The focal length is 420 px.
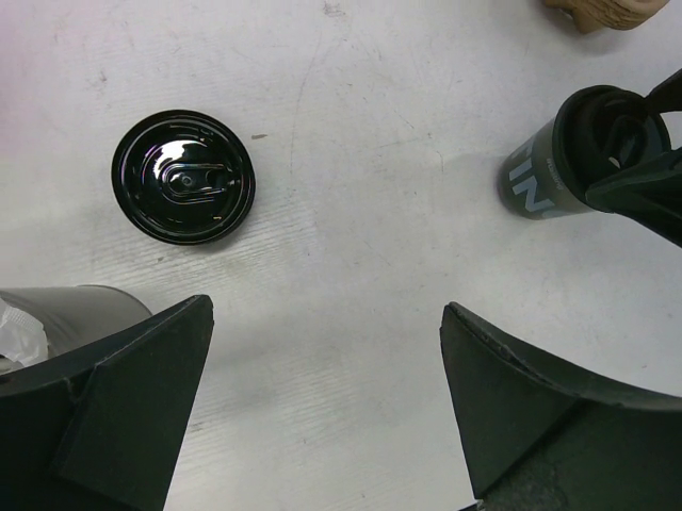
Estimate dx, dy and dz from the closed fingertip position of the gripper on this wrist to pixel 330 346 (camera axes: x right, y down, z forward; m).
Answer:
(-0.001, 0.052, 0.187)

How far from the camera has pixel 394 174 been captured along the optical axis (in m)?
0.35

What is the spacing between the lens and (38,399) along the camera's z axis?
0.07m

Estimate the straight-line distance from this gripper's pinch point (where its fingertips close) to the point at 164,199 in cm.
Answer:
18.2

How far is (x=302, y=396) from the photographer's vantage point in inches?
12.99

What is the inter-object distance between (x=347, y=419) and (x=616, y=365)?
0.838ft

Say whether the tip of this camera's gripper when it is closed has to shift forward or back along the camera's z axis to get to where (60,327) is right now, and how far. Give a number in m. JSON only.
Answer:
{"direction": "forward", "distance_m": 0.030}

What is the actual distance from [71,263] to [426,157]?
0.959 feet

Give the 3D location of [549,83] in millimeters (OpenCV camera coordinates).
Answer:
(198, -166, 389)

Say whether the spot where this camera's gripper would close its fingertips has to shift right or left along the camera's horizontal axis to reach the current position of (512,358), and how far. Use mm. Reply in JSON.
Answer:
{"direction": "right", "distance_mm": 43}

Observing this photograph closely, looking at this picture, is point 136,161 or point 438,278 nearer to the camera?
point 136,161

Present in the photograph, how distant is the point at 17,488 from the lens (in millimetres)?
65

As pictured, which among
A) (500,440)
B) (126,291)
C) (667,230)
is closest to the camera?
(500,440)

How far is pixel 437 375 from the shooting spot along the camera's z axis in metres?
0.35

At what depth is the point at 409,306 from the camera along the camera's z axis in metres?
0.35

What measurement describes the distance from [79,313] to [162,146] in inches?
4.89

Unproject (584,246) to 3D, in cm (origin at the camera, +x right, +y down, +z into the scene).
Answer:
(22.7, -1.3, 38.4)

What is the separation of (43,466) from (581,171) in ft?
1.00

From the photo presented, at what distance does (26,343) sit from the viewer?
0.444ft

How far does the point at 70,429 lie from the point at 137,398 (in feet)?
0.08

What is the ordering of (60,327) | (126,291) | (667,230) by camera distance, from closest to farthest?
(60,327)
(667,230)
(126,291)

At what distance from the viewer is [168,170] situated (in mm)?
281

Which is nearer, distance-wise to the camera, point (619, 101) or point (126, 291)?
point (619, 101)

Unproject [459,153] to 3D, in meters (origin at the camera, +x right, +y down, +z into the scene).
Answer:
(0.106, -0.094, 0.367)

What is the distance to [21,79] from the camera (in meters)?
0.31

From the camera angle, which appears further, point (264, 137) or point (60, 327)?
point (264, 137)

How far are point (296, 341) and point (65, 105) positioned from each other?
0.25m
